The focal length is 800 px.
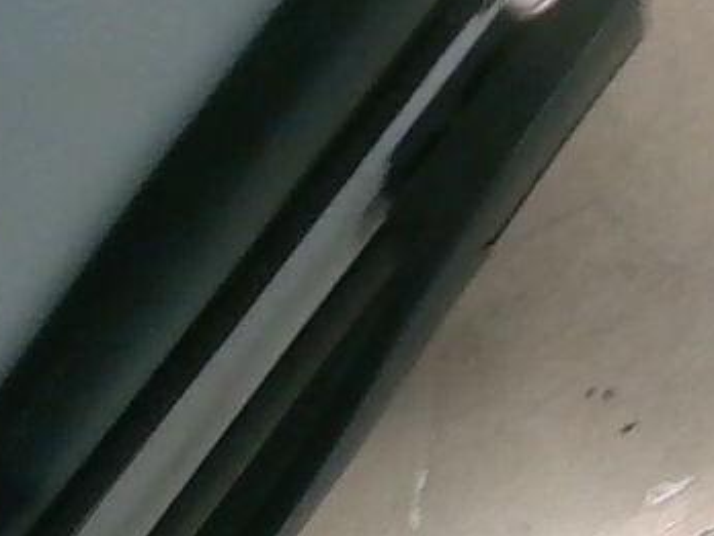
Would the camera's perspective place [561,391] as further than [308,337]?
Yes

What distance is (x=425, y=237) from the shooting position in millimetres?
107

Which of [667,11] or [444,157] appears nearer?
[444,157]

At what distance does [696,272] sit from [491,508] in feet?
0.237

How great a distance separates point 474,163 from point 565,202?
83 millimetres

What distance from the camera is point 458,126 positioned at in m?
0.104

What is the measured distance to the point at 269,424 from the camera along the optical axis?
0.380 feet

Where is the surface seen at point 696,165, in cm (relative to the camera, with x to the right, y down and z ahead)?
(7.5, -2.3, 17.1)

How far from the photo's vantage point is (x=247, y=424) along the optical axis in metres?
0.117

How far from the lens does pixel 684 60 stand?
17.3cm

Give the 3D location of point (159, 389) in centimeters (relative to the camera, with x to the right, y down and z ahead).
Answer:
(-2.1, 1.3, 8.7)

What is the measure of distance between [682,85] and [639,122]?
1.2 centimetres

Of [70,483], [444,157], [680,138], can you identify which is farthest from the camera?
[680,138]

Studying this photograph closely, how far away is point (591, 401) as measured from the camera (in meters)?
0.177

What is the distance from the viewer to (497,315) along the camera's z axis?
18.5cm

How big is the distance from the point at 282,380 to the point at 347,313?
14 millimetres

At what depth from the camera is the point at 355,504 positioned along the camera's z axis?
19.5 centimetres

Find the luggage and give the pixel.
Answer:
(72, 118)
